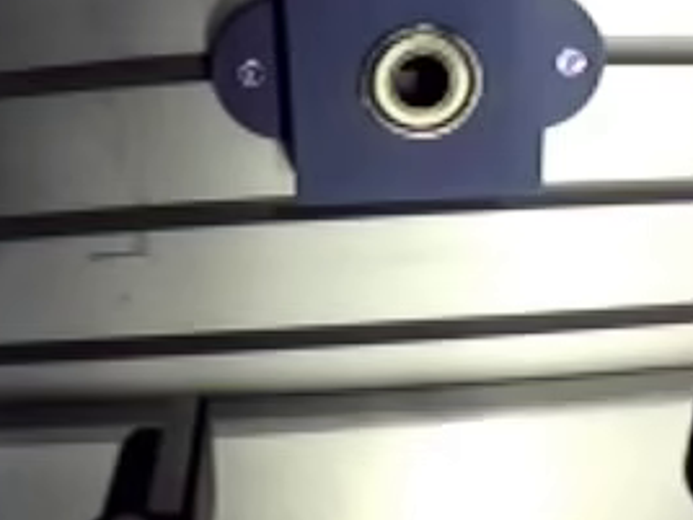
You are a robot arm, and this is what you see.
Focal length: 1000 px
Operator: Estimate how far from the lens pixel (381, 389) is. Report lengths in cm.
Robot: The camera is separated from pixel (381, 389) by 35.9 cm.
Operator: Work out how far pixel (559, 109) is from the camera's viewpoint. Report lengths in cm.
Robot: From the lens, pixel (559, 109) is about 30.0 cm away.
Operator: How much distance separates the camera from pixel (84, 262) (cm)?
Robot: Pixel (84, 262) sits 32.5 cm from the camera.
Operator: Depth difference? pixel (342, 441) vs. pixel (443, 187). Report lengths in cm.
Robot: Taking pixel (443, 187) as the reference, pixel (342, 441) is farther away by 6.1 cm.
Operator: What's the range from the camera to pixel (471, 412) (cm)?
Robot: The camera sees pixel (471, 412) at a depth of 35.6 cm.
